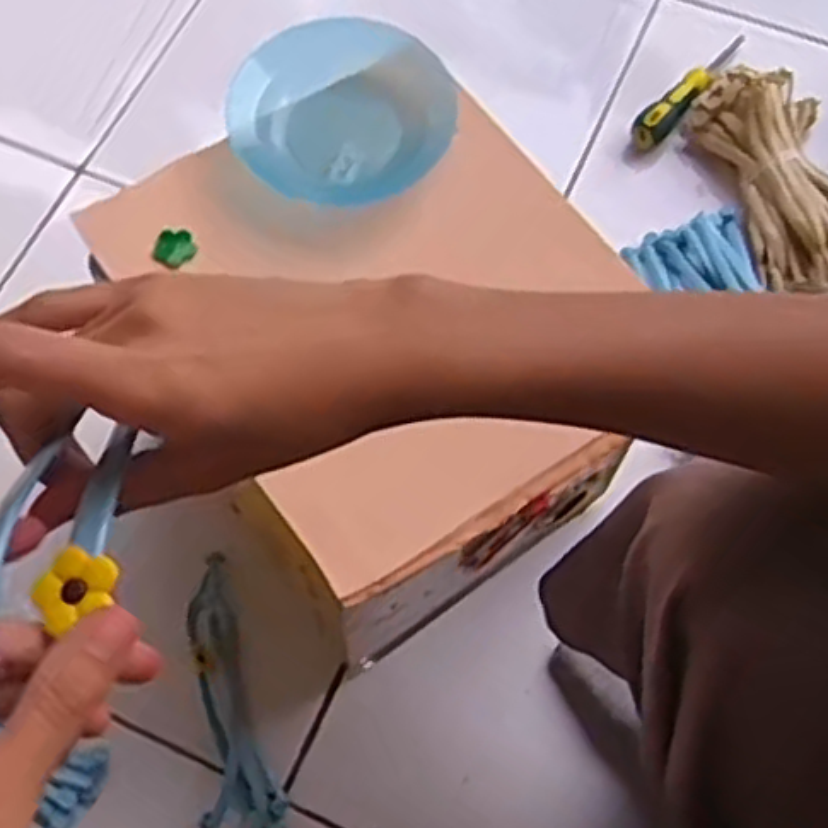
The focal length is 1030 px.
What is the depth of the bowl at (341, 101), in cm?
60.2
